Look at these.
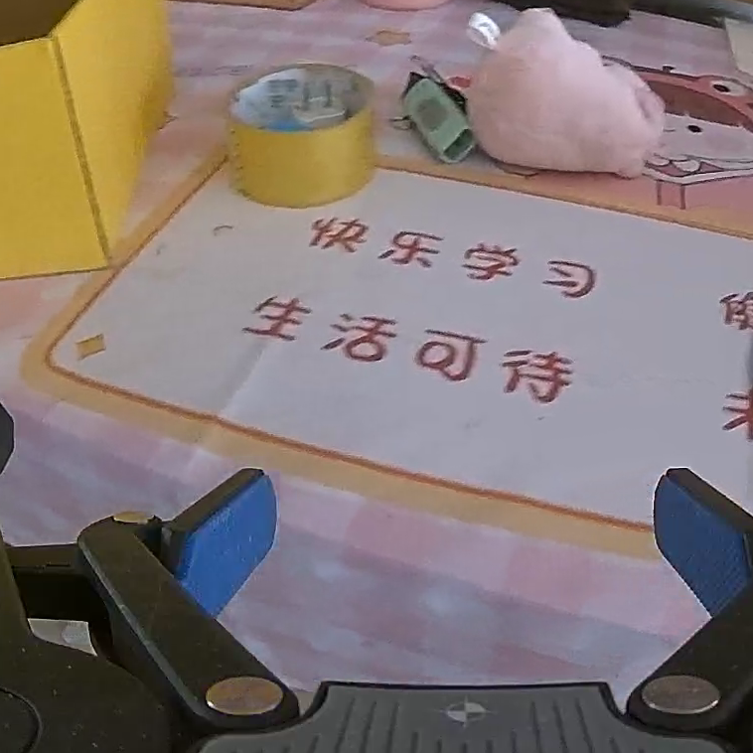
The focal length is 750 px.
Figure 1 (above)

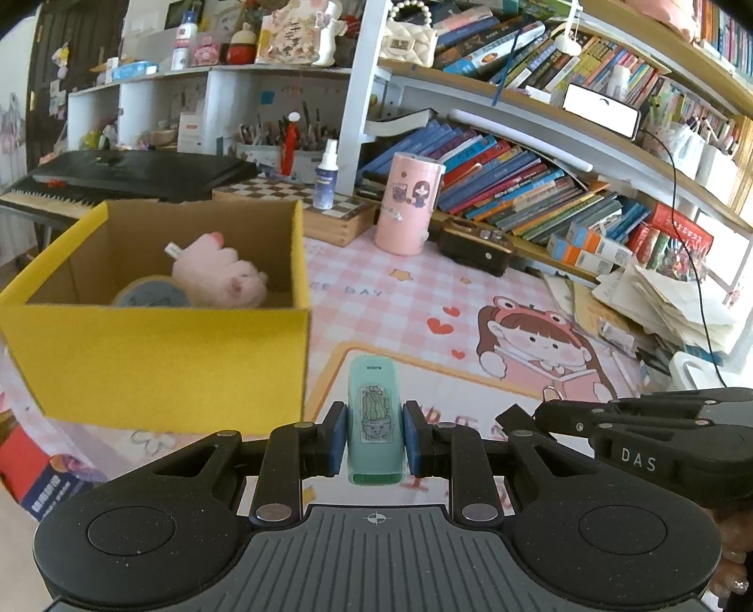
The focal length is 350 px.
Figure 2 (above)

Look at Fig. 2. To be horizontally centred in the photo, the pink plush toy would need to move right.
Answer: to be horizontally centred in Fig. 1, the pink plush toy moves left.
